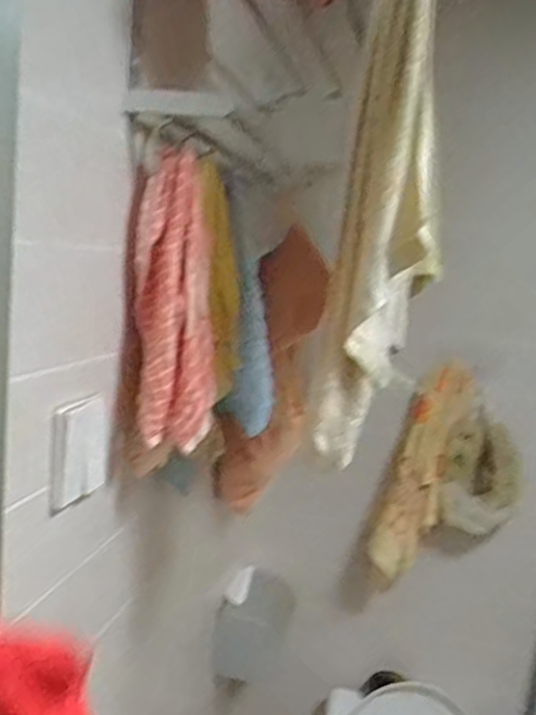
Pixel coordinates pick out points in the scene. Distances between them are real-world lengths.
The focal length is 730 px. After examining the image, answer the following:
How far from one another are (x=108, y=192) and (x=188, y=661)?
109.9 cm

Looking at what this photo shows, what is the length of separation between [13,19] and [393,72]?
395 mm

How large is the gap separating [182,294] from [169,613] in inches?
35.61

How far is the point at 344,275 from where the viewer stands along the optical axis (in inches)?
26.57

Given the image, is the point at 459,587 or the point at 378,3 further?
the point at 459,587

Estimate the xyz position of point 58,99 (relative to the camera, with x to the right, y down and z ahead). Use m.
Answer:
(-0.182, -0.223, 0.641)

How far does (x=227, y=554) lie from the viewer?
4.611 feet

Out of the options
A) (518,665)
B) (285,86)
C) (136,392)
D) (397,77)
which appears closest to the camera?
(397,77)

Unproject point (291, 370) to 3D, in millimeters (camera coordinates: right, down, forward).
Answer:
(37, 22, 1155)

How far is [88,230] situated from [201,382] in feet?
0.594

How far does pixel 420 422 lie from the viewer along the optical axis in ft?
4.412

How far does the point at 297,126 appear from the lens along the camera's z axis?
3.947 ft

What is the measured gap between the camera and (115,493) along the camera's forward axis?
73.4 centimetres

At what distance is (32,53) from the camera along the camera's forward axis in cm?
61.7

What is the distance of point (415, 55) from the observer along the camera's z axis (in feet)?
2.076

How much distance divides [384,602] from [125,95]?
1.157 metres

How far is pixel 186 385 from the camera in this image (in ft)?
2.344

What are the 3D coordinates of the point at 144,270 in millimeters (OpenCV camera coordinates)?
(-121, -84, 710)

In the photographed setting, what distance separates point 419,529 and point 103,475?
820 millimetres

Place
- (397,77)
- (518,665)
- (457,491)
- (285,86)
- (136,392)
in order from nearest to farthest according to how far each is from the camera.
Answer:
(397,77), (136,392), (285,86), (457,491), (518,665)

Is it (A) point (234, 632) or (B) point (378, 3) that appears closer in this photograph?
(B) point (378, 3)

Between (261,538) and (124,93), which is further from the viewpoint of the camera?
(261,538)

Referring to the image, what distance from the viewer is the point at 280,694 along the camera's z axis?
4.641 ft
